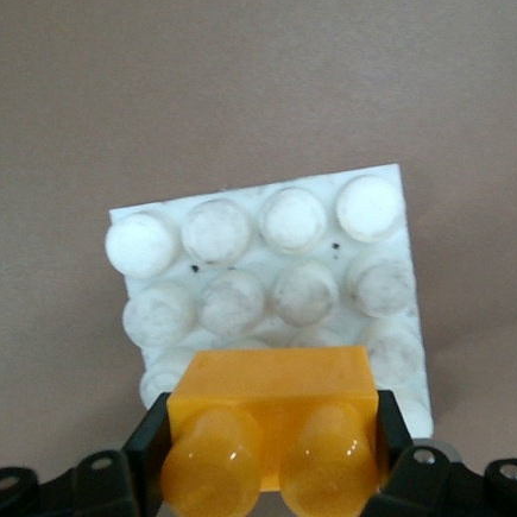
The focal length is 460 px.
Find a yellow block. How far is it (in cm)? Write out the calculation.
Position in the image: (273, 423)
Endpoints: (273, 350), (273, 491)
Apparent span = 491 − 350 = 141 px
True span ≈ 4.4 cm
Depth = focal length × true span / apparent span = 460 × 4.4 / 141 = 14.4 cm
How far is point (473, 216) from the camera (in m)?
0.20
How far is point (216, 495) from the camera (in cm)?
12.0
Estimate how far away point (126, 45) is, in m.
0.19
